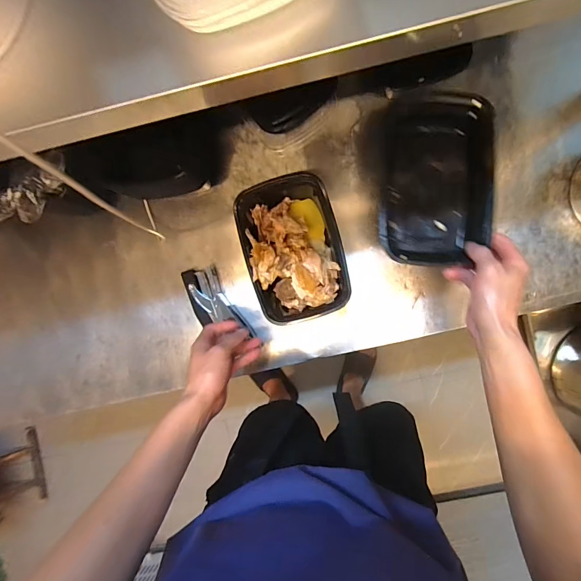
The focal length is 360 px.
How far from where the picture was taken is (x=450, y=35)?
12.31 inches

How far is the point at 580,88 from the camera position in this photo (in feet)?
1.813

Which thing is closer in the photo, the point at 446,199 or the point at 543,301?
the point at 446,199

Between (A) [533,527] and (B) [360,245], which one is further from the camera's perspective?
(B) [360,245]

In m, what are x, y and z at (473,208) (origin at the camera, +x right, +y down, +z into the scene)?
(0.240, -0.106, 0.450)

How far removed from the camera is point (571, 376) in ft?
3.387

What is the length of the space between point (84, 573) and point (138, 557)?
0.184 ft

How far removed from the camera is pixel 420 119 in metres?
0.461

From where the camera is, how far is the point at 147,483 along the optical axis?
378 millimetres

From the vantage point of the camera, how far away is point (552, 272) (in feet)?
1.791

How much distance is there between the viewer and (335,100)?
1.936ft

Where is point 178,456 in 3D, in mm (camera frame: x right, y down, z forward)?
(-125, 191, 414)

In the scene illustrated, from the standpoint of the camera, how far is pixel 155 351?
25.78 inches

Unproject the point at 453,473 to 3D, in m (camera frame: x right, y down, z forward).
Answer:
(0.620, 0.692, 1.243)

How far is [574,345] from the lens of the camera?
108.7cm

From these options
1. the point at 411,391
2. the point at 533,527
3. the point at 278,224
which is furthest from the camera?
the point at 411,391

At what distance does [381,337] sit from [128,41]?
514 mm

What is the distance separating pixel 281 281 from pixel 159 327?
0.245 m

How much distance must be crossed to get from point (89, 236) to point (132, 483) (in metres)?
0.458

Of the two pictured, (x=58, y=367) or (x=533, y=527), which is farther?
(x=58, y=367)

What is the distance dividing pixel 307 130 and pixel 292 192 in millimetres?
102

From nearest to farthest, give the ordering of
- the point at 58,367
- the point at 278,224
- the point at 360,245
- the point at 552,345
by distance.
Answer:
the point at 278,224 < the point at 360,245 < the point at 58,367 < the point at 552,345

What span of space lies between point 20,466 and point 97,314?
150.6 cm
